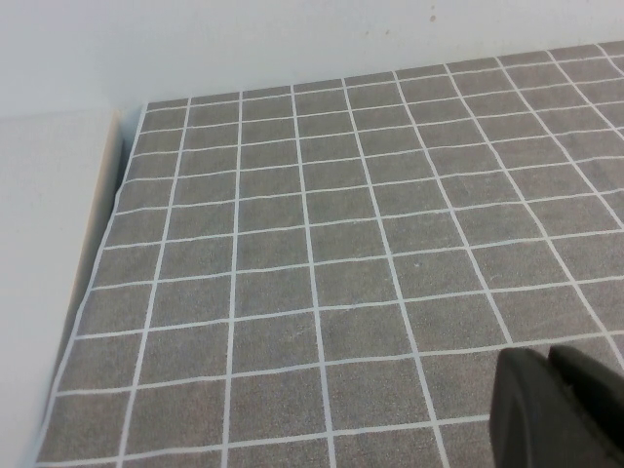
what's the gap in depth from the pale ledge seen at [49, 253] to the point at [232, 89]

171 mm

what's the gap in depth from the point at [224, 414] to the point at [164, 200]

151 mm

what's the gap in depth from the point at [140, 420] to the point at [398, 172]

150 mm

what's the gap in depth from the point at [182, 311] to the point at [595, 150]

93 mm

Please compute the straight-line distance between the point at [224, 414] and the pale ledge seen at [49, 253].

194 mm

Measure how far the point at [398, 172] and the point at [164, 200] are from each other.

180 mm

